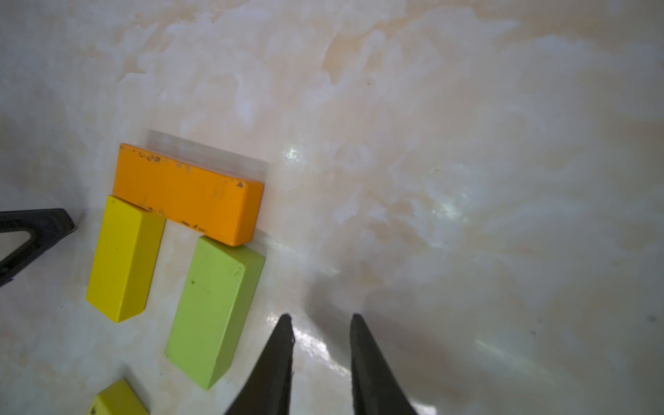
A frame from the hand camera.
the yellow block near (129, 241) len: 0.06 meters
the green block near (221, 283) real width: 0.03 meters
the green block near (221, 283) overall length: 0.06 meters
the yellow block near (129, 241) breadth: 0.03 meters
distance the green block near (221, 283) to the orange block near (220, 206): 0.03 meters
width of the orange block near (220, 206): 0.03 meters
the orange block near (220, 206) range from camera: 0.11 meters
